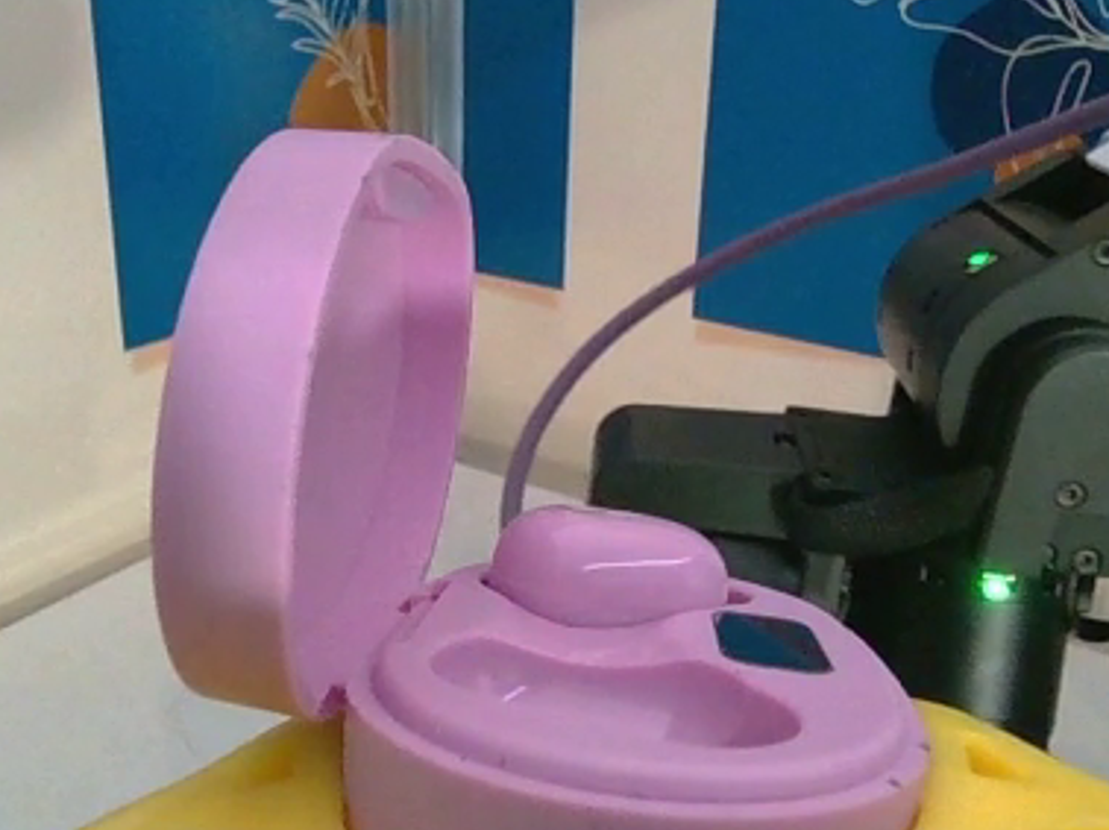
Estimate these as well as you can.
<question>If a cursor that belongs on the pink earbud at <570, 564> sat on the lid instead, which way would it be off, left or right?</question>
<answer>left</answer>
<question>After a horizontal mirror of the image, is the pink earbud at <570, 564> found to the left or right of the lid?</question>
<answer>left</answer>
